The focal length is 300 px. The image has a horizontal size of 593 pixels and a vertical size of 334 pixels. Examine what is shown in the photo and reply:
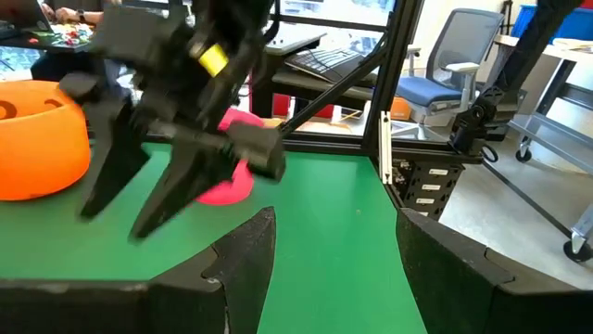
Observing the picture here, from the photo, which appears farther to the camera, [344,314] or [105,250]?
[105,250]

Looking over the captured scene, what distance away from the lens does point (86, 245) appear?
38.3cm

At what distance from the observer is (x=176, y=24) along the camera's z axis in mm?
172

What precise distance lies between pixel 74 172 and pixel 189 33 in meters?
0.41

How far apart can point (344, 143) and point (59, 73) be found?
6.983 ft

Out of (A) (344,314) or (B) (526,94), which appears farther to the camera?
(B) (526,94)

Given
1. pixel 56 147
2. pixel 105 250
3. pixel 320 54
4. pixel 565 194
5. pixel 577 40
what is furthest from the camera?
pixel 565 194

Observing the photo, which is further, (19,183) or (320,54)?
(320,54)

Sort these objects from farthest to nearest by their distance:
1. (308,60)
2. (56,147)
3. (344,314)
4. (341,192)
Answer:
(308,60)
(341,192)
(56,147)
(344,314)

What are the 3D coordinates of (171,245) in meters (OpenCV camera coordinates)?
(-0.171, 0.101, 0.401)

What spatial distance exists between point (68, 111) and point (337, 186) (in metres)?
0.44

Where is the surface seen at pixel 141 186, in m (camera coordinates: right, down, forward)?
(-0.263, 0.028, 0.496)

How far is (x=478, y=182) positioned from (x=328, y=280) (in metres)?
2.38

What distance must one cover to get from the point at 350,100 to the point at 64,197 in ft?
2.38

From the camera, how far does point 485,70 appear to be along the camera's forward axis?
242.0cm

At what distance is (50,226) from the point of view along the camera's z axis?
40.1cm

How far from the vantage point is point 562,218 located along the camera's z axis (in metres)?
1.97

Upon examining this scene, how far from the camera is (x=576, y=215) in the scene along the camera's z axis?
6.619ft

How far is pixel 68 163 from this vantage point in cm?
44.3

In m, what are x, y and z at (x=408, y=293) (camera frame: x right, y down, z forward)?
(0.137, 0.155, 0.377)

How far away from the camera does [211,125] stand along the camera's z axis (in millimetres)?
218

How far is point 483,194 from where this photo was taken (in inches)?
86.03

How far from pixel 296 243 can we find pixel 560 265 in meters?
1.92
